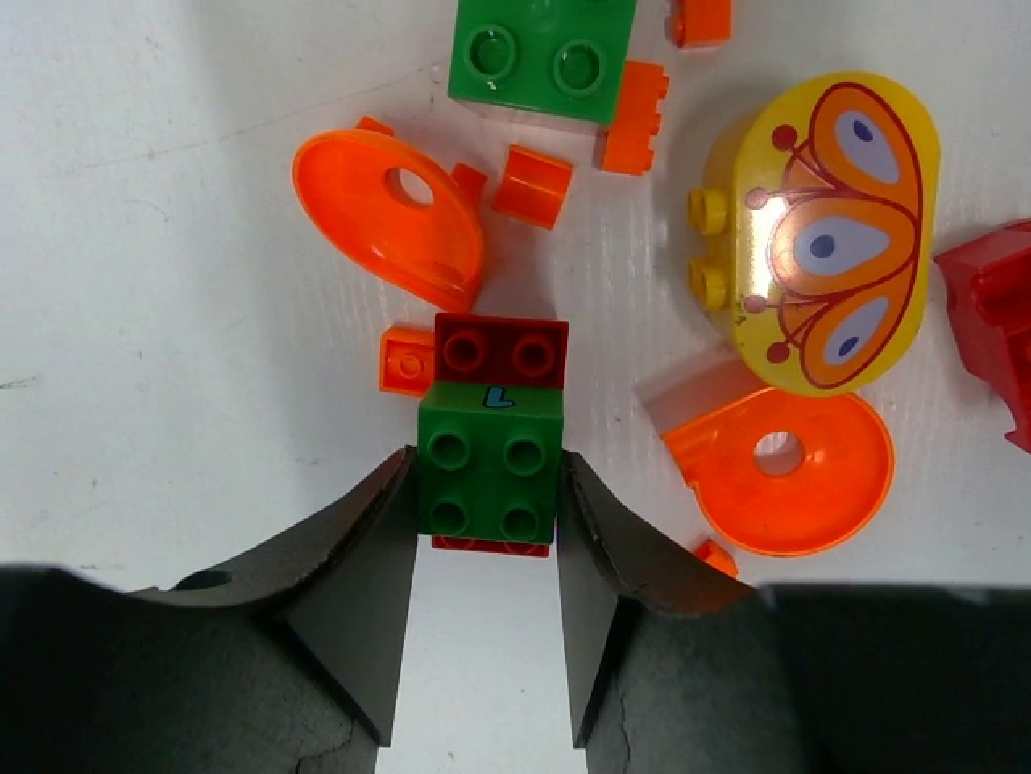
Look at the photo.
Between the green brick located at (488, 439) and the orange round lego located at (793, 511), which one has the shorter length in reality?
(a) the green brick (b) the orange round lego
(a) the green brick
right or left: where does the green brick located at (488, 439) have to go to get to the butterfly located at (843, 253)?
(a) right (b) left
(a) right
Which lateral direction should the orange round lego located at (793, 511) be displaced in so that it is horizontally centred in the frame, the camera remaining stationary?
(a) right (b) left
(b) left
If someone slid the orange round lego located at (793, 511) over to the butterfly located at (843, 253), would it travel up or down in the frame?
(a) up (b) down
(a) up
